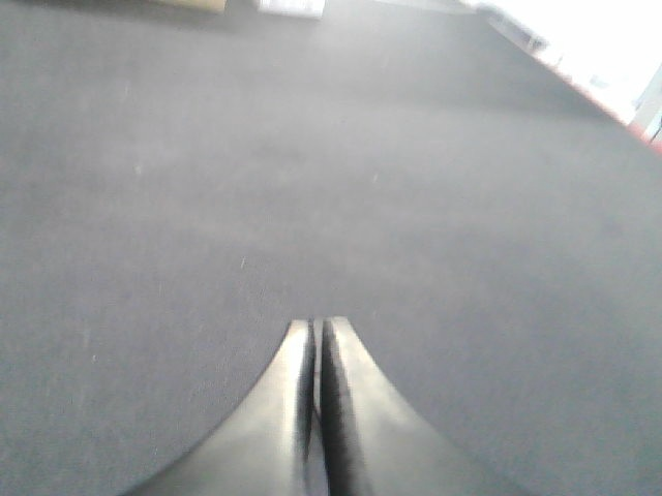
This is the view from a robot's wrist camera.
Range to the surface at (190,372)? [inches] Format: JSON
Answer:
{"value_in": 14.4}
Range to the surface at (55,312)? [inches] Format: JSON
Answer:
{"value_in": 14.9}
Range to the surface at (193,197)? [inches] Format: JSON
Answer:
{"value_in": 20.5}
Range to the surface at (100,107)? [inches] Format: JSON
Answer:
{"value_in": 24.4}
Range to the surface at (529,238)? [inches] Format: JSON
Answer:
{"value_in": 23.9}
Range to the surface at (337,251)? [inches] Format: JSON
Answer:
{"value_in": 20.0}
